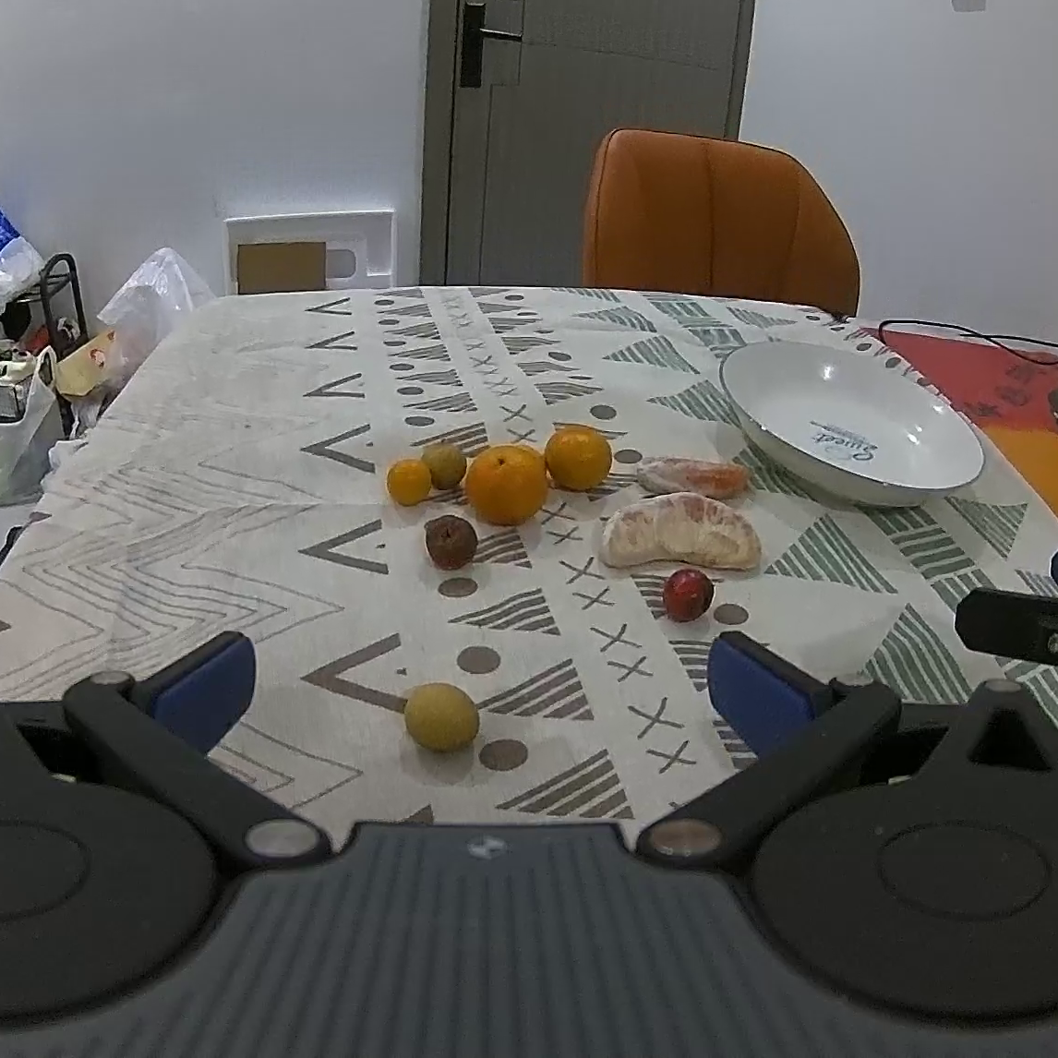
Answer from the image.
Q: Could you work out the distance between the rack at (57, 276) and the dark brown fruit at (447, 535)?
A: Around 1811 mm
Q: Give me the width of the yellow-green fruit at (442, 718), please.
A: Around 27 mm
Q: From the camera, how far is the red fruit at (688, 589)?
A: Around 301 mm
